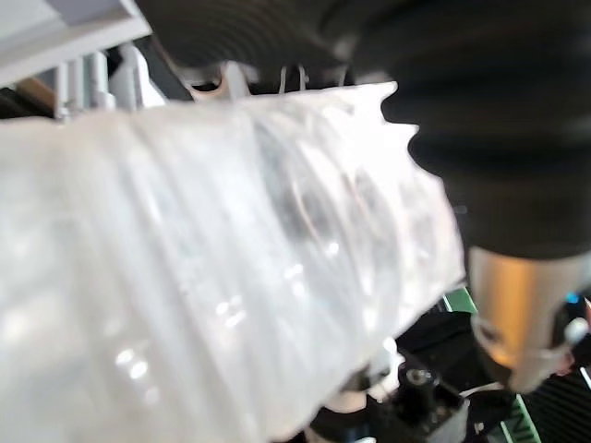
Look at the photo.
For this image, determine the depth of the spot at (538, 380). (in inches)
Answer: Roughly 4.4 inches.
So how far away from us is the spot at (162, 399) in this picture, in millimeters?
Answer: Roughly 79 millimeters.
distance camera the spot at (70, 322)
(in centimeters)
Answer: Roughly 7.4 centimeters.
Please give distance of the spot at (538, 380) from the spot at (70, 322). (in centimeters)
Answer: Roughly 15.9 centimeters.
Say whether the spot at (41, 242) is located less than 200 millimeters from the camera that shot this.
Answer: Yes.
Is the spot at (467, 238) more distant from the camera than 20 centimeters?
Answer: No.
